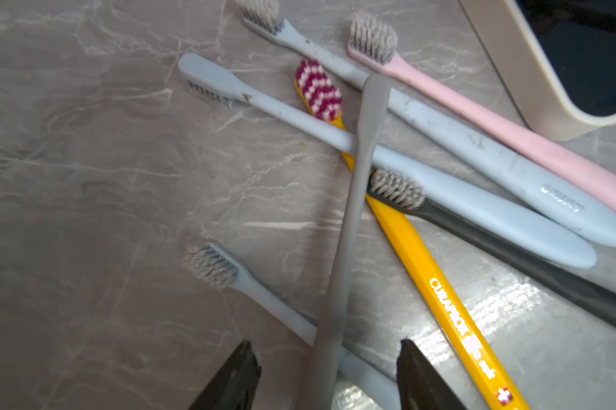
Is the slim grey plastic toothbrush near (360, 169) still farther away than 6.6 cm along the line the tool tip is pointing?
Answer: No
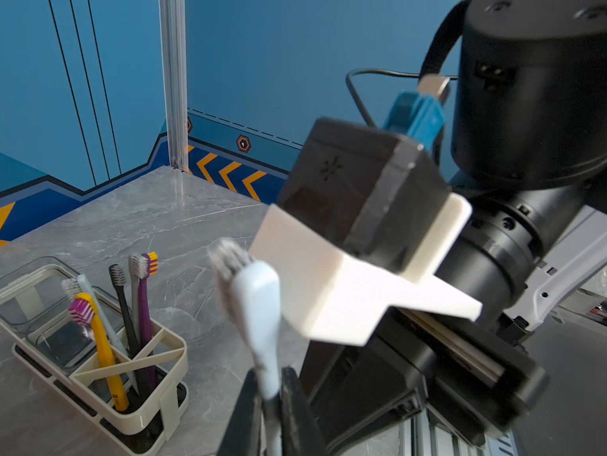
Is the holder near (171, 404) still farther away than 20 cm along the line the tool tip is pointing?
Answer: No
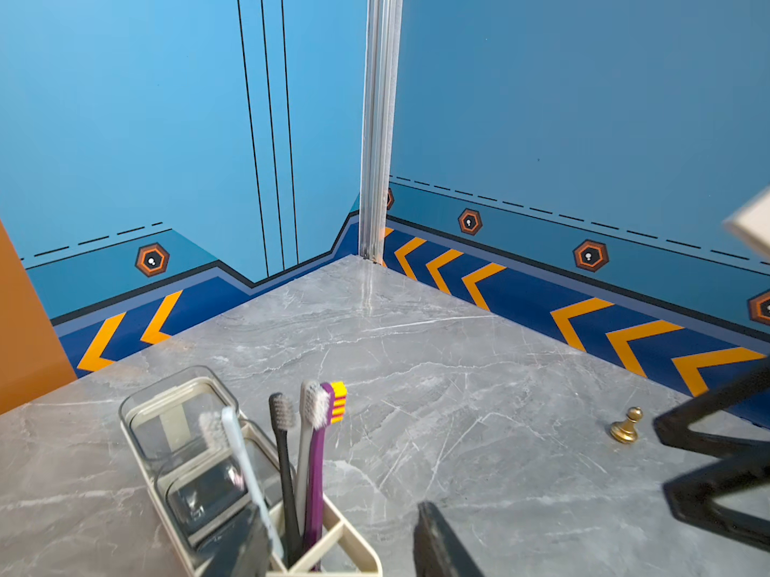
Is the small brass knob near (626, 426) still farther away than 48 cm along the line the tool tip is pointing?
Answer: No
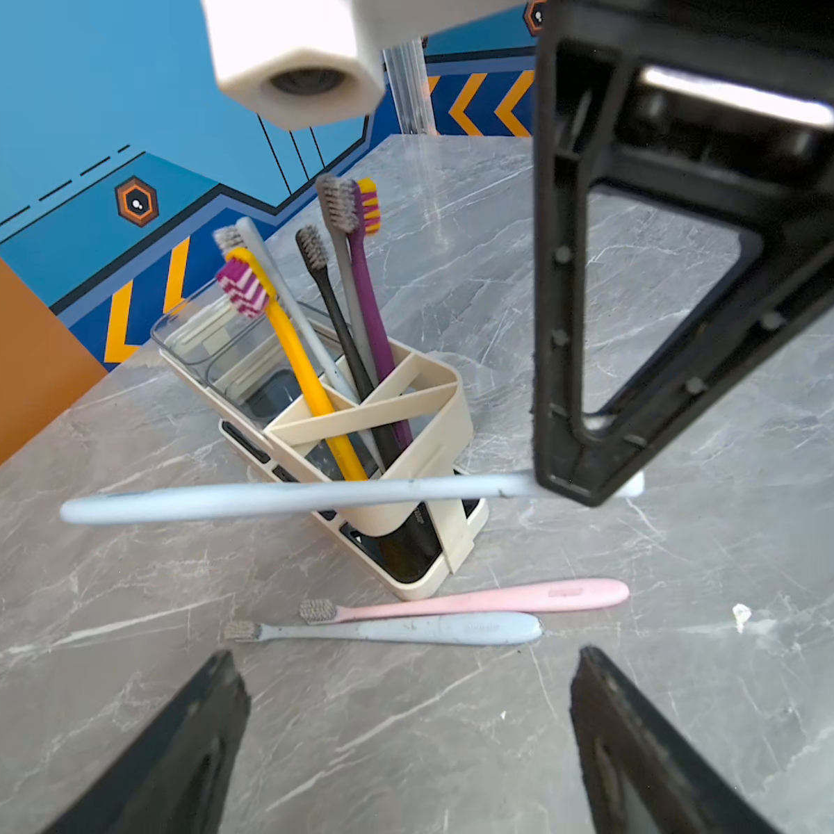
Is the toothbrush holder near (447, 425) still farther away than 9 cm along the line the tool tip is pointing?
Answer: Yes
